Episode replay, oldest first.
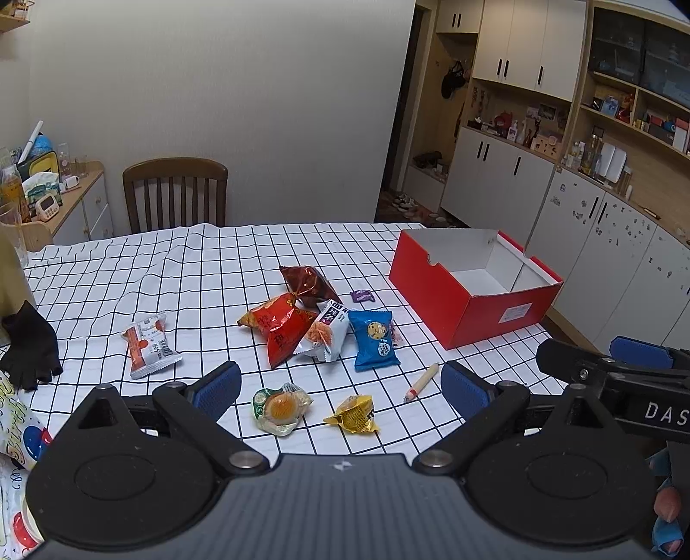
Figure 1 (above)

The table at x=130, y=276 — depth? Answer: ~19.3 inches
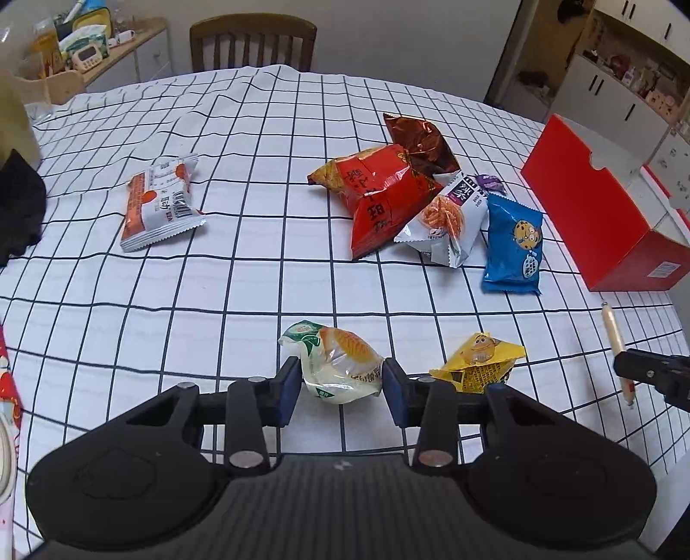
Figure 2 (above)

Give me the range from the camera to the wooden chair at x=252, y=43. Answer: ~32.1 inches
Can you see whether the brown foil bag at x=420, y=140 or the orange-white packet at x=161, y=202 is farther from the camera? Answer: the brown foil bag
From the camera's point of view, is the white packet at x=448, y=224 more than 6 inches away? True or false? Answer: true
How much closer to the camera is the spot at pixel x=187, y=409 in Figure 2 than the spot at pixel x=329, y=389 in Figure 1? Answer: 12.1 inches
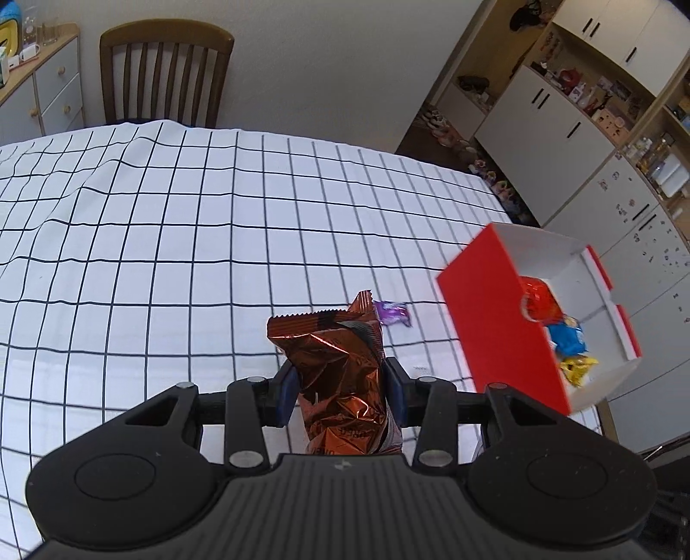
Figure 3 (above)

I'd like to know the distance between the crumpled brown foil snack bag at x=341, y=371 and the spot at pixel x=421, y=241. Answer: ~11.8 inches
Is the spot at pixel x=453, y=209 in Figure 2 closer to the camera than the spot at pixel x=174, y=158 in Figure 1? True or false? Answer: true
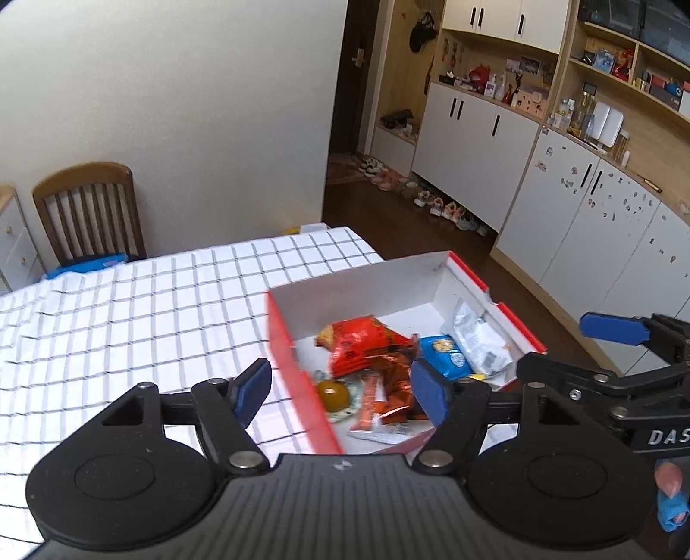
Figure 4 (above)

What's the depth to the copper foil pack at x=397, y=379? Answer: ~12.3 inches
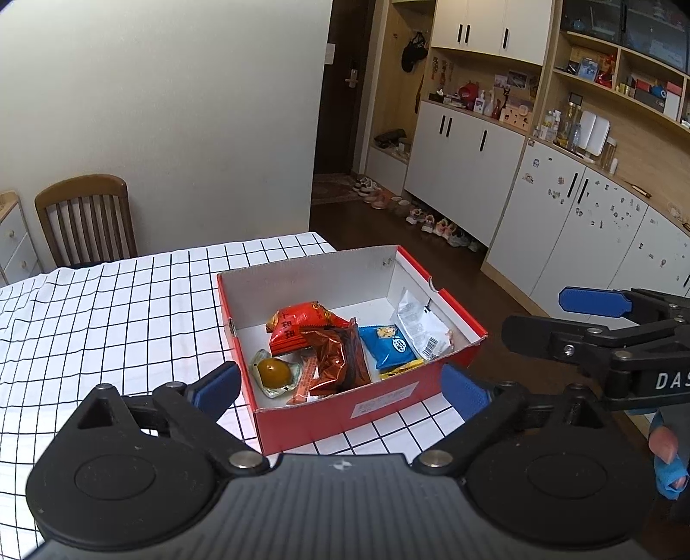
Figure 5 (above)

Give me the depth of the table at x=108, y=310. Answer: ~16.8 inches
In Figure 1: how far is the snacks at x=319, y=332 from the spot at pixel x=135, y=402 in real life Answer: ~12.6 inches
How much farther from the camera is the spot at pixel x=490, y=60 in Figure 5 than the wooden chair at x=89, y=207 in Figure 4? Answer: 30.1 inches
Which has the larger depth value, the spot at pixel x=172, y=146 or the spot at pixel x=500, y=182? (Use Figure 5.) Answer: the spot at pixel x=500, y=182
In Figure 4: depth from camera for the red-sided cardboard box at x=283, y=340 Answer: ~12.4 inches
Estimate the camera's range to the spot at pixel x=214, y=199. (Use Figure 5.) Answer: ~45.6 inches
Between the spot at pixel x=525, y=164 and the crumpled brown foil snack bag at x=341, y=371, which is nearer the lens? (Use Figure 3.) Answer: the crumpled brown foil snack bag at x=341, y=371
